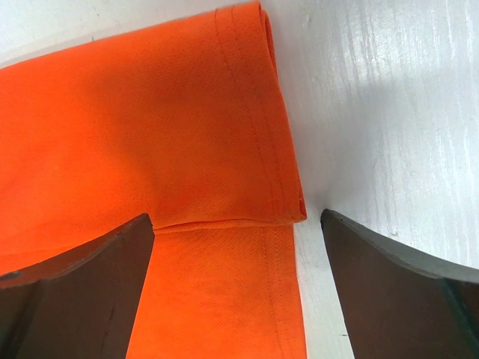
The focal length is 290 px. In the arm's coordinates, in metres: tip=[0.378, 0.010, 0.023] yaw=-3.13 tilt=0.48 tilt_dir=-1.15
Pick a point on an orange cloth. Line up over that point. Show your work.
Orange cloth: at (160, 121)
Going straight down, the gripper lands at: (239, 213)
Gap right in the image ≈ -0.038 m
Gap up in the image ≈ 0.046 m
Image right, in the arm's axes = (cos(yaw), sin(yaw)) = (cos(-3.13), sin(-3.13)) = (-1.000, -0.012)
Image up, in the arm's axes = (-sin(yaw), cos(yaw)) = (0.012, -1.000)
Move = gap right * image right + gap up * image up = -0.038 * (-1.000, -0.012) + 0.046 * (0.012, -1.000) = (0.039, -0.046) m
New position = tip + move = (0.378, 0.010) + (0.039, -0.046) = (0.417, -0.036) m
Distance to move = sqrt(0.039^2 + (-0.046)^2) = 0.060 m
Already lined up (within 0.02 m)? 0.060 >= 0.02, so no
